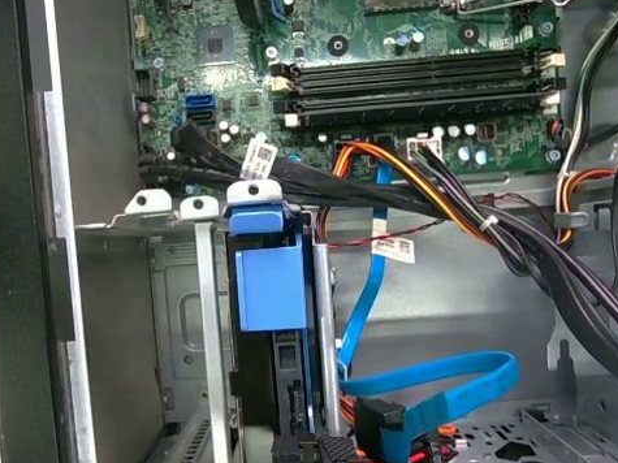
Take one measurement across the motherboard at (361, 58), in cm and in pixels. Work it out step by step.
Actual size ≈ 24.1 cm
Endpoints: (134, 58), (561, 58)
Size in the image = 561 - 134 = 427 px
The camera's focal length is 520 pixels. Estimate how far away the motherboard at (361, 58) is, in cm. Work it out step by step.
Depth = focal length · actual size / size in the image = 520 · 24.1 / 427 = 29.3 cm
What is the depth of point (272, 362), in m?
0.173
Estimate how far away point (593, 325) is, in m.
0.199
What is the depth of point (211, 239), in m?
0.171
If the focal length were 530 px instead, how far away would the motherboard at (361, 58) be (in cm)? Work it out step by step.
Depth = focal length · actual size / size in the image = 530 · 24.1 / 427 = 29.9 cm
